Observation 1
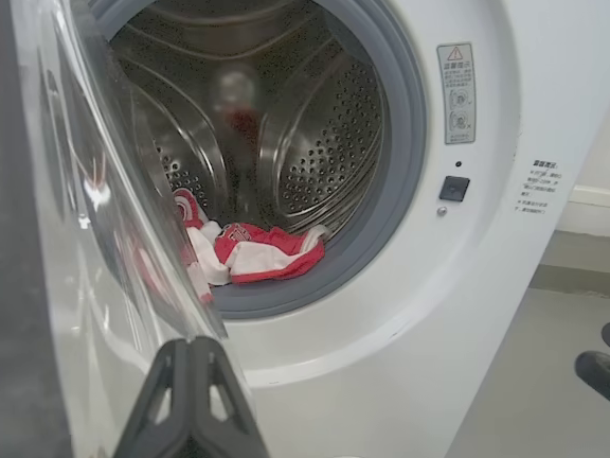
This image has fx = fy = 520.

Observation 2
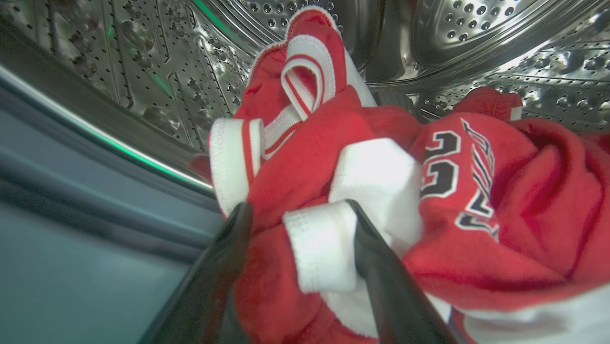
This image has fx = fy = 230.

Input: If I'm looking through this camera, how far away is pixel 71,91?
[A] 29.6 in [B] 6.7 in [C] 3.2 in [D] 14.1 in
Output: [C] 3.2 in
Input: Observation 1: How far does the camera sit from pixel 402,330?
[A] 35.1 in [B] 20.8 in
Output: [B] 20.8 in
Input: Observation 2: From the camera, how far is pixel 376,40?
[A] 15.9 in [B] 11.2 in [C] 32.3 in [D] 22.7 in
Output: [B] 11.2 in
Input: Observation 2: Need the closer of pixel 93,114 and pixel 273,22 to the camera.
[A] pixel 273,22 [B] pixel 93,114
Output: [B] pixel 93,114
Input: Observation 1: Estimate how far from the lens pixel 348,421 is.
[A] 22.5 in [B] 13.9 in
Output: [A] 22.5 in
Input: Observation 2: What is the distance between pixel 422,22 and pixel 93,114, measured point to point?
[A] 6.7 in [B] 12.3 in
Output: [B] 12.3 in
